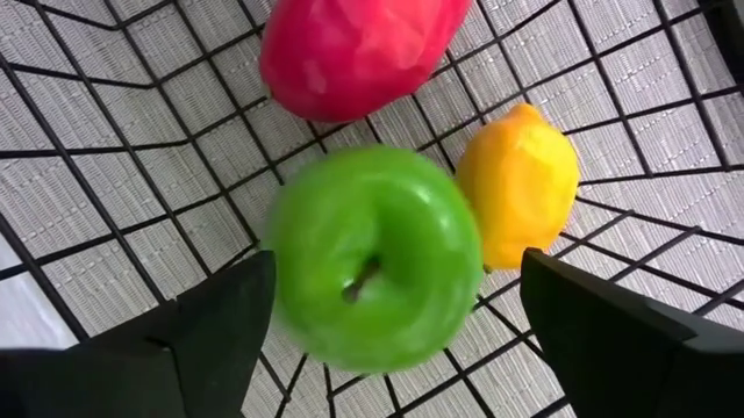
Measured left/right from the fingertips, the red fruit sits 1.6 centimeters to the left.
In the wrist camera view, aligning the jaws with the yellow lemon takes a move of 5.1 centimeters to the right and 0.5 centimeters up.
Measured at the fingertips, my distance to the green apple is 1.6 centimeters.
